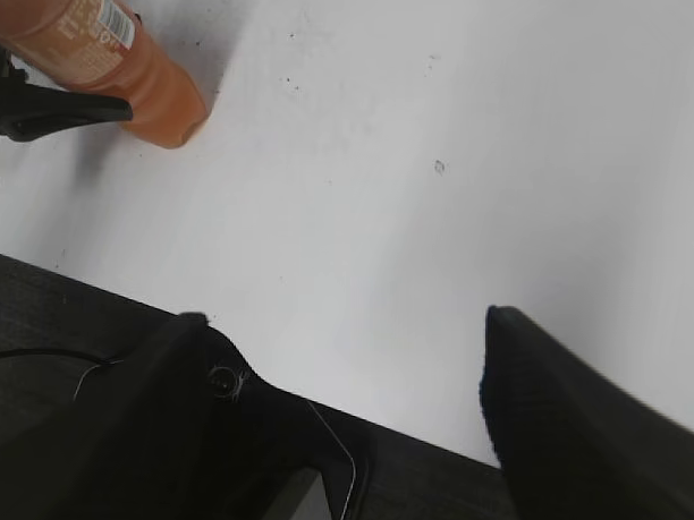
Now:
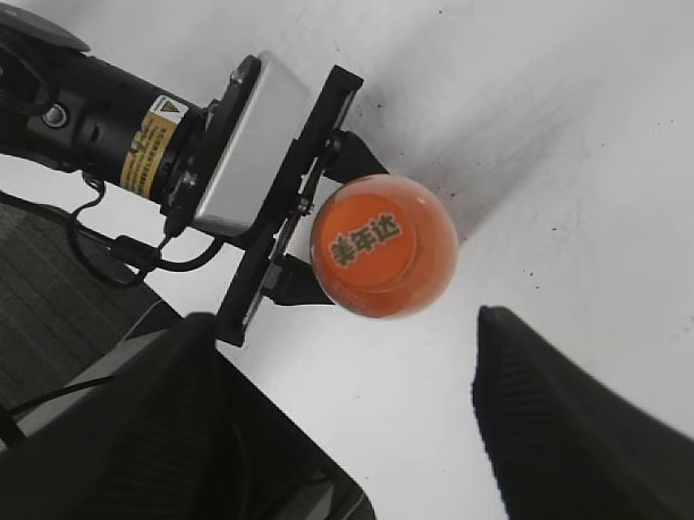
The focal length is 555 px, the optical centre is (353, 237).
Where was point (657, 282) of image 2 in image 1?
[391, 41]
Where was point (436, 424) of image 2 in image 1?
[256, 241]
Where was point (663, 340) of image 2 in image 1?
[416, 84]
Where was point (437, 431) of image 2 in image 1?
[260, 247]
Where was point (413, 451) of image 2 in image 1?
[245, 275]
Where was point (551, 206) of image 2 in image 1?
[282, 18]
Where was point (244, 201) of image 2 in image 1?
out of view
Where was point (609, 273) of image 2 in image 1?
[350, 51]
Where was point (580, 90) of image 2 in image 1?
out of view
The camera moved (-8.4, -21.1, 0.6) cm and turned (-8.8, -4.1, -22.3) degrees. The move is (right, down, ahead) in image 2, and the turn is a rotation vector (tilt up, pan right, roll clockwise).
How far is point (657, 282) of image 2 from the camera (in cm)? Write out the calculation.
Same point in image 1: (391, 41)
Lens distortion: small
Corrected for the turn = (391, 41) rotated by (8.8, 4.1, 22.3) degrees = (529, -22)
Disparity in y = -22 − 282 = -304 px
Pixels from centre = -22 − 237 = -259 px
Depth = (focal length × move down − pixels from centre × move ahead) ÷ disparity = (555 × (-21.1) − (-259) × 0.6) ÷ (-304) = (-11710.5 − (-155.4)) ÷ (-304) = -11555.1 ÷ (-304) = 38.0 cm
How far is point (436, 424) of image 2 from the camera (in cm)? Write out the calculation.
Same point in image 1: (256, 241)
Lens distortion: small
Corrected for the turn = (256, 241) rotated by (8.8, 4.1, 22.3) degrees = (317, 128)
Disparity in y = 128 − 424 = -296 px
Pixels from centre = 128 − 237 = -109 px
Depth = (focal length × move down − pixels from centre × move ahead) ÷ disparity = (555 × (-21.1) − (-109) × 0.6) ÷ (-296) = (-11710.5 − (-65.4)) ÷ (-296) = -11645.1 ÷ (-296) = 39.3 cm
